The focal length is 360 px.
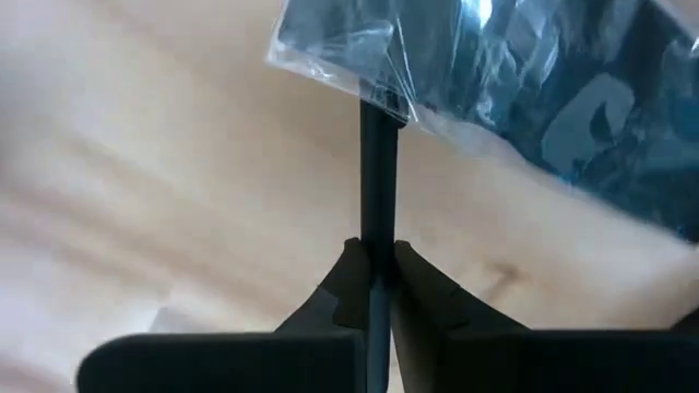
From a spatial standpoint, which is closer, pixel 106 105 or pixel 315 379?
pixel 315 379

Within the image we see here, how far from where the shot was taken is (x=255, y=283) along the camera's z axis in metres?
0.16

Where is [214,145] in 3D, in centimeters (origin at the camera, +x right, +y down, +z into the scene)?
(-4.9, -1.9, 13.1)

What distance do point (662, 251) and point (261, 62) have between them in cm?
18.7

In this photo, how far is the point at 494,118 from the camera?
125mm

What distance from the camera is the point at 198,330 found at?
167mm

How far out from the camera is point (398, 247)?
0.321 ft

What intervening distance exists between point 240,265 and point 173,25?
0.10 m

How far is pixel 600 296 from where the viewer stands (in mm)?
165

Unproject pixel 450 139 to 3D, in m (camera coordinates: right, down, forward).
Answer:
(0.038, -0.022, 0.131)

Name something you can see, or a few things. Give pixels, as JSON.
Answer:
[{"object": "small clear packet", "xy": [513, 75]}, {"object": "thin black cord", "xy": [378, 164]}]

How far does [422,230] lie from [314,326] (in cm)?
9.8

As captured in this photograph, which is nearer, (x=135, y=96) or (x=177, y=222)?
(x=135, y=96)

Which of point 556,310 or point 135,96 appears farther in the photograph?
point 556,310

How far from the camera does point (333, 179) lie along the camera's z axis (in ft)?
0.45

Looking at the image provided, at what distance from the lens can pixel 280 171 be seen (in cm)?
13.6

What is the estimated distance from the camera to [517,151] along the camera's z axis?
0.435 ft

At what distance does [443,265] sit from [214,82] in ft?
0.39
